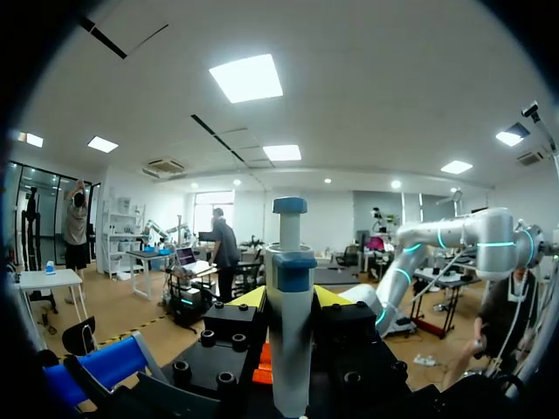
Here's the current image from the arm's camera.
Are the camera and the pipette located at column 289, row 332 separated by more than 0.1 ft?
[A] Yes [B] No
A
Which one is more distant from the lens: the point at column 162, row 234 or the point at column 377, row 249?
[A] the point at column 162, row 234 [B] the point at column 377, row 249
B
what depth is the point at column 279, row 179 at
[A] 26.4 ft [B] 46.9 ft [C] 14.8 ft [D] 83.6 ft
C
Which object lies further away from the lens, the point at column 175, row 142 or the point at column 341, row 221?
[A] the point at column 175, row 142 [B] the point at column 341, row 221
B
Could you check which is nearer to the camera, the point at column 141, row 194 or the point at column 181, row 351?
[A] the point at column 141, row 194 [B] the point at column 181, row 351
B
